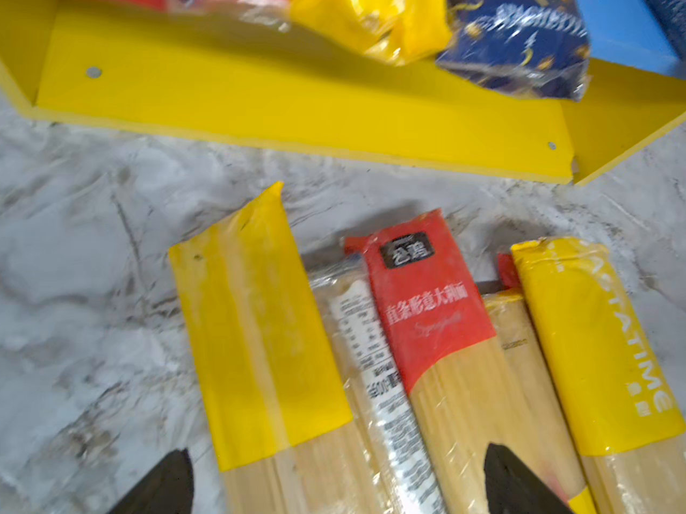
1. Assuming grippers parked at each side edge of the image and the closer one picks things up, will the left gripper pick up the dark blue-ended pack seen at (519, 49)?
no
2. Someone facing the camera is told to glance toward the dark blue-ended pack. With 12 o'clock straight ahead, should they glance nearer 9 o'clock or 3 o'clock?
9 o'clock
